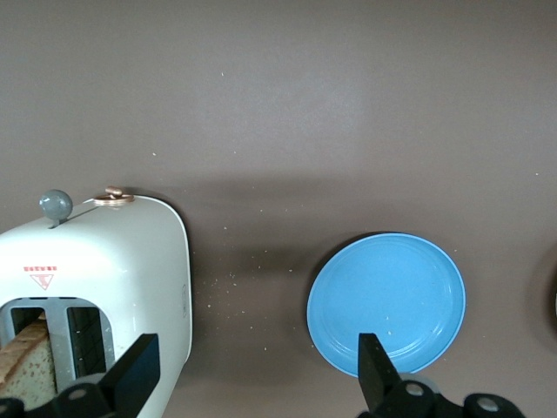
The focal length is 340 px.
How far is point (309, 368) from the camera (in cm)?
45.6
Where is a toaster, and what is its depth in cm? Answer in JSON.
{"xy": [99, 266], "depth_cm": 25.2}
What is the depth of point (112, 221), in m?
0.292
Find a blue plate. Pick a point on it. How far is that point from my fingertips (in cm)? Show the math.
Where the fingertips would meet: pixel (260, 340), depth ≈ 16.4 cm
Blue plate: pixel (393, 286), depth ≈ 43.1 cm
Forward = object depth - fingertip depth = 43.1 - 16.4 = 26.7 cm
Right of the fingertips ≈ 15.4 cm
Down from the fingertips ≈ 3.3 cm
Distance = sqrt(forward^2 + right^2 + down^2) = sqrt(26.7^2 + 15.4^2 + 3.3^2) = 31.0 cm
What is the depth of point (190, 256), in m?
0.418
